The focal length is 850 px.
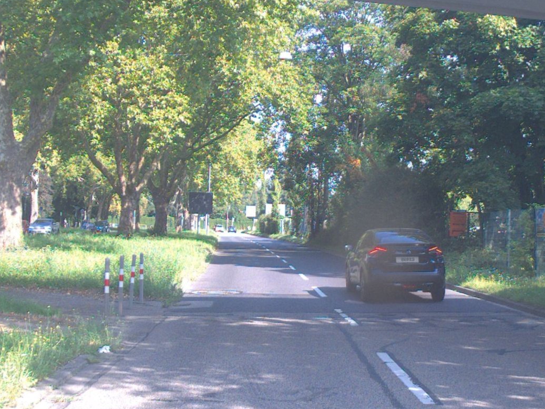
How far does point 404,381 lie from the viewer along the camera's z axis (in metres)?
8.46

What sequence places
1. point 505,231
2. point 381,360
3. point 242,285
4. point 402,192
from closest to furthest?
1. point 381,360
2. point 242,285
3. point 505,231
4. point 402,192

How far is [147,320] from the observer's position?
13.9 m

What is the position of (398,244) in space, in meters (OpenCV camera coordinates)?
(2.57, 0.78, 17.22)

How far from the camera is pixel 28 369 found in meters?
7.60

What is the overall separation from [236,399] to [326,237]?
52.3 m

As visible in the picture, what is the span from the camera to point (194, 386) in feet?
26.5

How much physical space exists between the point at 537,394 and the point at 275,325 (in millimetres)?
5886

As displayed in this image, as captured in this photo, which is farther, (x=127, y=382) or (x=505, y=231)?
(x=505, y=231)

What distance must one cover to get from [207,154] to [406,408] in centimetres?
6078

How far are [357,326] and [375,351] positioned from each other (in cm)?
244

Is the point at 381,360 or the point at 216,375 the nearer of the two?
the point at 216,375

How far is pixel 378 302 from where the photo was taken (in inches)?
697

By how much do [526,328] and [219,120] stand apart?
43.9 metres

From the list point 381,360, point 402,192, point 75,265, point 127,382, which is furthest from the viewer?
point 402,192

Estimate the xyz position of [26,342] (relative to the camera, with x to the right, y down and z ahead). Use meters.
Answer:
(-2.62, 1.40, 9.05)

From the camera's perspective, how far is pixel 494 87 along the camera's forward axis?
31065 millimetres

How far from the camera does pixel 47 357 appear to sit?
28.5ft

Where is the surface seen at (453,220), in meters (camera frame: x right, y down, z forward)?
(6.32, 0.54, 29.54)

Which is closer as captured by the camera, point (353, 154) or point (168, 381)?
point (168, 381)

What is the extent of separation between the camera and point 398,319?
46.7 feet

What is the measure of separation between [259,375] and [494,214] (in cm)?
1949

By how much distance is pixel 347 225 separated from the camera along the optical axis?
5234 centimetres
